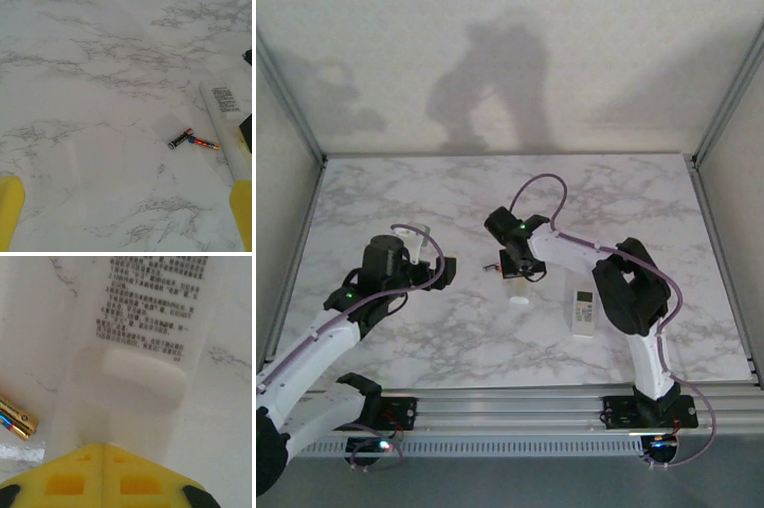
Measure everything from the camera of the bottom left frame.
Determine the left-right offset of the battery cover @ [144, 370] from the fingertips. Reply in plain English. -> Probably 1.6 centimetres to the right.
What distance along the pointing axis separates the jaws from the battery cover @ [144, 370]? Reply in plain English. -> Close to 1.8 centimetres.
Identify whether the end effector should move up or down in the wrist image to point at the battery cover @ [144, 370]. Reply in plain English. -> Direction: up.
